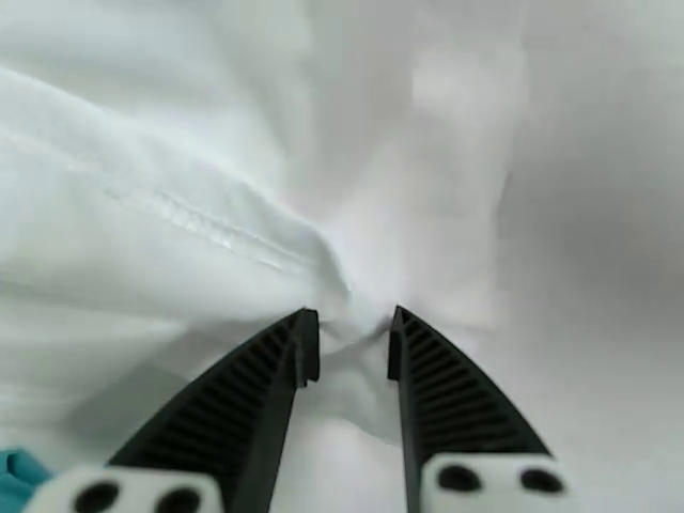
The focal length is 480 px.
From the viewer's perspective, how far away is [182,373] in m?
0.156

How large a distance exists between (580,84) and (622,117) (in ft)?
0.045

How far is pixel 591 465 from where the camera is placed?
0.146 m

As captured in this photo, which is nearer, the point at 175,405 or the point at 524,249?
the point at 175,405

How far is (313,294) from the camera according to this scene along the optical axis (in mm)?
151

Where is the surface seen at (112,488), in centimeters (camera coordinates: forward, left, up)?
(7.7, 3.5, -3.8)

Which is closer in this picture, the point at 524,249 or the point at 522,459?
the point at 522,459

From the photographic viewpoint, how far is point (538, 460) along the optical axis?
0.272 ft

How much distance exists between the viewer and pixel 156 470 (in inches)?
3.24

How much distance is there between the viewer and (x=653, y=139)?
127 mm

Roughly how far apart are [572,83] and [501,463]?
0.097 meters

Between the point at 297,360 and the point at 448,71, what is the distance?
8.6 cm

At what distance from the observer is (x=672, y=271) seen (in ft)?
0.436

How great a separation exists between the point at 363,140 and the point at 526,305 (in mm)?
66

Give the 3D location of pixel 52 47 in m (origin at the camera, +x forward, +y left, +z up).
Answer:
(0.132, 0.076, 0.055)

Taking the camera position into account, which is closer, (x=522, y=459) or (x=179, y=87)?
(x=522, y=459)

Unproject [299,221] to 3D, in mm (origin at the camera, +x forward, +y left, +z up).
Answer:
(145, 9, 9)

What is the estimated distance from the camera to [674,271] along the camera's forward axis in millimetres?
133

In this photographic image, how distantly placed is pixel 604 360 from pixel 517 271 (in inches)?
1.41

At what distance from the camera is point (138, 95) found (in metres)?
0.140
